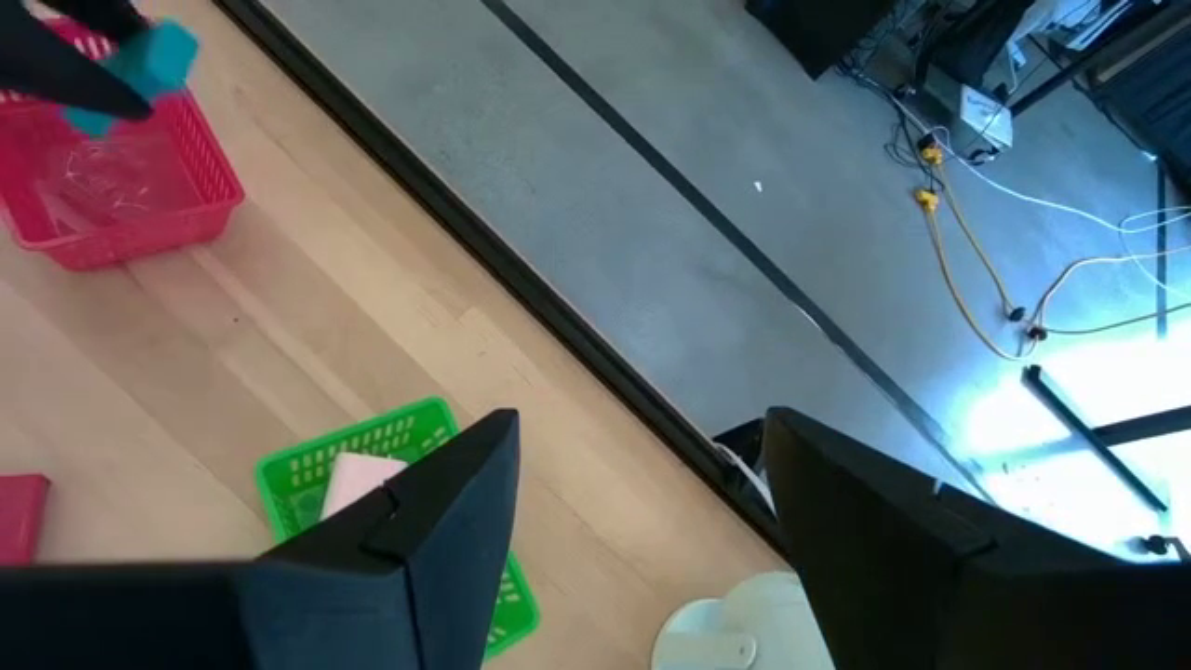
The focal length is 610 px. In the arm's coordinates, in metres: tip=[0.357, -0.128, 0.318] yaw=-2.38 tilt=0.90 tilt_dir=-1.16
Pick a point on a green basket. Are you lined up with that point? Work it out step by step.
Green basket: pixel (399, 436)
Going straight down, the gripper lands at: (399, 576)
Gap right in the picture: about -0.017 m
Gap up in the picture: about 0.078 m
Picture right, in the arm's axes = (cos(yaw), sin(yaw)) = (cos(-2.38), sin(-2.38)) = (-0.724, -0.690)
Picture up, in the arm's axes = (-sin(yaw), cos(yaw)) = (0.690, -0.724)
Move = gap right * picture right + gap up * picture up = -0.017 * (-0.724, -0.690) + 0.078 * (0.690, -0.724) = (0.066, -0.045) m
Goal = tip + move = (0.357, -0.128) + (0.066, -0.045) = (0.423, -0.173) m
Length of the move = sqrt(0.066^2 + (-0.045)^2) = 0.080 m
Lined up (within 0.02 m)? 0.080 >= 0.02, so no
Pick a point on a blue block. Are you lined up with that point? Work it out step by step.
Blue block: pixel (151, 62)
Going straight down, the gripper lands at: (399, 576)
Gap right in the picture: about -0.156 m
Gap up in the picture: about 0.186 m
Picture right, in the arm's axes = (cos(yaw), sin(yaw)) = (cos(-2.38), sin(-2.38)) = (-0.724, -0.690)
Picture up, in the arm's axes = (-sin(yaw), cos(yaw)) = (0.690, -0.724)
Move = gap right * picture right + gap up * picture up = -0.156 * (-0.724, -0.690) + 0.186 * (0.690, -0.724) = (0.241, -0.027) m
Goal = tip + move = (0.357, -0.128) + (0.241, -0.027) = (0.598, -0.155) m
Length of the move = sqrt(0.241^2 + (-0.027)^2) = 0.243 m
Lined up (within 0.02 m)? 0.243 >= 0.02, so no
